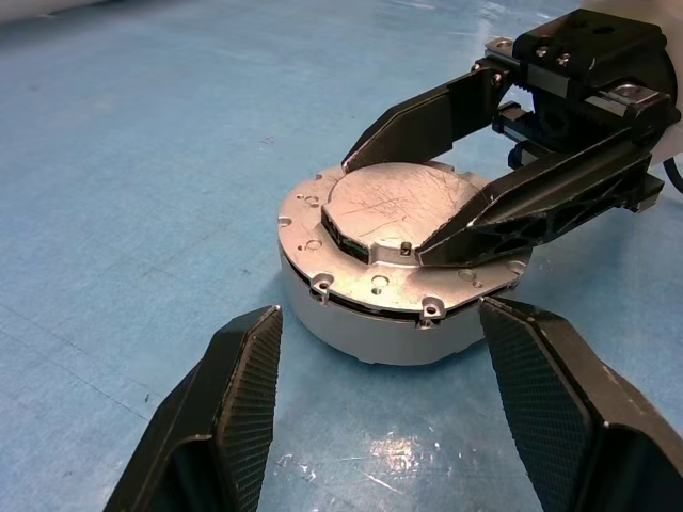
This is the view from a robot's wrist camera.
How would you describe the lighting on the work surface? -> The surface is well lit, with a bright glare spot reflecting near the bottom of the photo.
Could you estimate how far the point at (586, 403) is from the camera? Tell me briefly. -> Close to 2.5 in.
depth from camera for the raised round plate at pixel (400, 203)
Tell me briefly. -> About 5.6 in from the camera.
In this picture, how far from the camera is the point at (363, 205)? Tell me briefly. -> 5.6 in from the camera.
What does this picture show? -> A black two-fingered gripper reaches in from the right to a round device with a metal top and a pale base on a scuffed blue surface, with another pair of black gripper fingers in the foreground.
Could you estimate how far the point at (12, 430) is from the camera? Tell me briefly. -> It's 4.8 in away.
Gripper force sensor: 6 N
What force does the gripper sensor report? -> 6 N
